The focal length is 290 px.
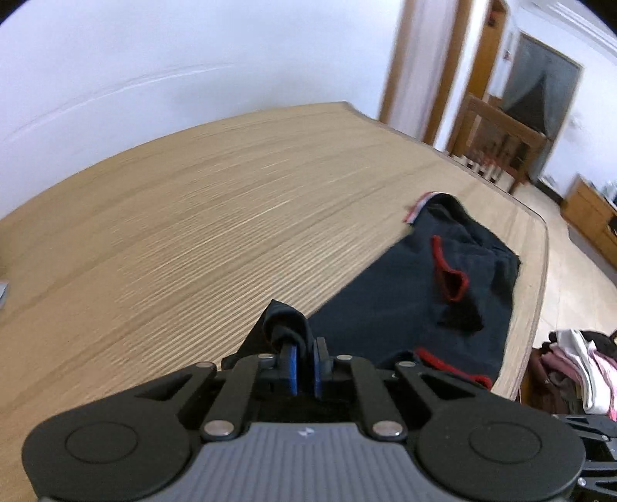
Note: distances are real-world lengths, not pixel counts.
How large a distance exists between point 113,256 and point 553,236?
320.7 centimetres

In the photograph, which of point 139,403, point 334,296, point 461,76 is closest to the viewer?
point 139,403

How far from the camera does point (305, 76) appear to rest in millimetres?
825

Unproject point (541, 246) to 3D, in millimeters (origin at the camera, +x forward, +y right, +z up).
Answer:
(537, 582, 60)

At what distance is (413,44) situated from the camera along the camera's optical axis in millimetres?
1104

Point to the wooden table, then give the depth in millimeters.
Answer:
[192,231], 419 millimeters

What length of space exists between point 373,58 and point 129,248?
1190 mm

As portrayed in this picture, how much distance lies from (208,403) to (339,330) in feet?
0.831

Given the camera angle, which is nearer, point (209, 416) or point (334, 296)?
point (209, 416)

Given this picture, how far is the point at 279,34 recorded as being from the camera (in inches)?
25.56

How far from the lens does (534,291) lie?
1.383ft

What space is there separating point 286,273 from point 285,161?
12.55 inches

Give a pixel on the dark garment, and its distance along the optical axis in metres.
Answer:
[408, 304], 0.348 metres

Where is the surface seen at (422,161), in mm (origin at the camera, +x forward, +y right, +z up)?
(717, 323, 304)

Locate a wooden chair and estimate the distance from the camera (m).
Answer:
[497,139], 1.040 m

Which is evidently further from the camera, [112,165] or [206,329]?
[112,165]

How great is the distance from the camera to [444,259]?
408 mm

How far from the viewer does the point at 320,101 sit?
3.109 feet

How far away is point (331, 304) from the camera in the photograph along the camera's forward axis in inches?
13.71

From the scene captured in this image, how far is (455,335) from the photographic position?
330mm
